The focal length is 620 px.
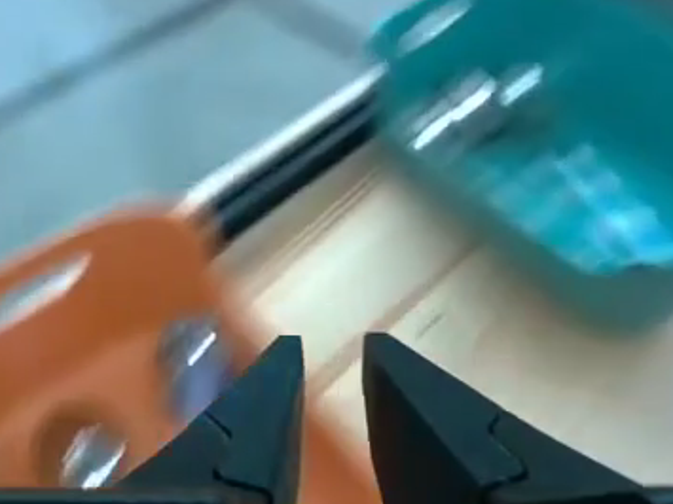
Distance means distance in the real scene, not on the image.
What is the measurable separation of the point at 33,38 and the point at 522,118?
1.779 m

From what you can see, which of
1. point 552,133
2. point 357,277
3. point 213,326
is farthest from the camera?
point 552,133

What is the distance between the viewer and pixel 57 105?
5.028ft

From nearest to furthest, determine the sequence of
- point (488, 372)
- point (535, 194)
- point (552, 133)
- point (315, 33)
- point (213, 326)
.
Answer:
point (213, 326)
point (488, 372)
point (535, 194)
point (552, 133)
point (315, 33)

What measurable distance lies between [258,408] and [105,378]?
22.7 centimetres

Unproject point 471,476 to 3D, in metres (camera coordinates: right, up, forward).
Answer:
(0.013, -0.023, 0.063)

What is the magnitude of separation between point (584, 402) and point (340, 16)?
174.7cm

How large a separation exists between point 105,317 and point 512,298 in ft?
0.661

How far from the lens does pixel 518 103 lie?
1.273ft

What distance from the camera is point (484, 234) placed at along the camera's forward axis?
1.095ft

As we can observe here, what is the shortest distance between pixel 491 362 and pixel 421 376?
0.738 feet

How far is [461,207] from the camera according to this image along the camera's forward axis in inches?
13.11

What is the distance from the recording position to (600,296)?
11.57 inches

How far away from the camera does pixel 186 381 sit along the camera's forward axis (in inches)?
10.29

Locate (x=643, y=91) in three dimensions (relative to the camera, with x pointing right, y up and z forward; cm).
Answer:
(17.3, 9.1, 36.3)

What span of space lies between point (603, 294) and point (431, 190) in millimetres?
105

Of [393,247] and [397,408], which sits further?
[393,247]

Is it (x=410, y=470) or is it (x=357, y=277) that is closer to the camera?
(x=410, y=470)

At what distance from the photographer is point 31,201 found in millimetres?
1316

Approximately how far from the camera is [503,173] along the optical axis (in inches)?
14.70

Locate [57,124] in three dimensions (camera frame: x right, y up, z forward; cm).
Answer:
(-70.0, 32.2, 148.8)

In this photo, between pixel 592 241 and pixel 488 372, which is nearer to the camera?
pixel 488 372

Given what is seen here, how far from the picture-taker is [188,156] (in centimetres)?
144.6
